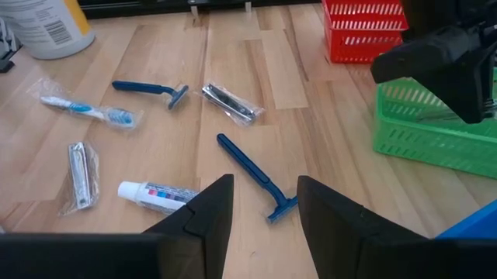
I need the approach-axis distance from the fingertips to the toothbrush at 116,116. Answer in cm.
18.6 cm.
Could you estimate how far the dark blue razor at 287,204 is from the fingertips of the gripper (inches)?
4.8 in.
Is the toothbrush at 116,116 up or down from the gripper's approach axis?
Down.
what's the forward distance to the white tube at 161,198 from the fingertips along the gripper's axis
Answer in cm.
9.0 cm.
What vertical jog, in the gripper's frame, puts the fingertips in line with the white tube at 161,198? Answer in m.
Down 0.067 m.
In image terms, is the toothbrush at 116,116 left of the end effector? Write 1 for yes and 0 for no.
1
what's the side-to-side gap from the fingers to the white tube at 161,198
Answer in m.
Left 0.085 m.
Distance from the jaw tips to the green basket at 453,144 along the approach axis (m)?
0.114 m.
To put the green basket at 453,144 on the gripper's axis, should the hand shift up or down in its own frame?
Down.
